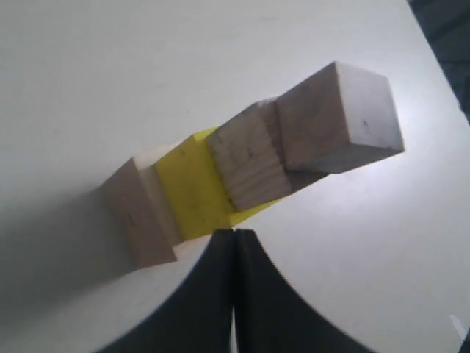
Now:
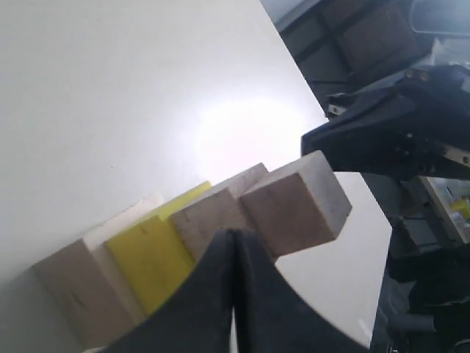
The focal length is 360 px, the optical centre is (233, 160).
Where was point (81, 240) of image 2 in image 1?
[132, 158]
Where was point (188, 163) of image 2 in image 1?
hidden
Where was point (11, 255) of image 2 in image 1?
[83, 173]
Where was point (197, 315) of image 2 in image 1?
on the gripper
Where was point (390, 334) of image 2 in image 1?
out of view
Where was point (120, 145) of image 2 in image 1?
[196, 93]
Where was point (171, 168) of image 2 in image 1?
hidden
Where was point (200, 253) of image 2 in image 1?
[230, 177]
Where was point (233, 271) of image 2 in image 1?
on the gripper
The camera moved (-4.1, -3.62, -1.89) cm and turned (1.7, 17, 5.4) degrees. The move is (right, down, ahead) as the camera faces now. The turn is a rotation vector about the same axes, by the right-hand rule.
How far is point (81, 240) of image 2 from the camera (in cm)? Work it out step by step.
Same point in image 1: (132, 158)
Lens distortion: small
Without the rotation = (132, 158) rotated by (-1.7, -17, -5.4) degrees = (3, 186)
Parallax in x = 3 − 81 = -78 px
Pixels from centre = 3 − 233 = -230 px
Depth = (focal length × move right − pixels from centre × move ahead) ÷ parallax = (360 × (-4.1) − (-230) × (-1.89)) ÷ (-78) = (-1476 − 434.7) ÷ (-78) = -1910.7 ÷ (-78) = 24.5 cm
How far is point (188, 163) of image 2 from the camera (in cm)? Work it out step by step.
Same point in image 1: hidden, so can't triangulate
Depth by eye ≈ 46.3 cm
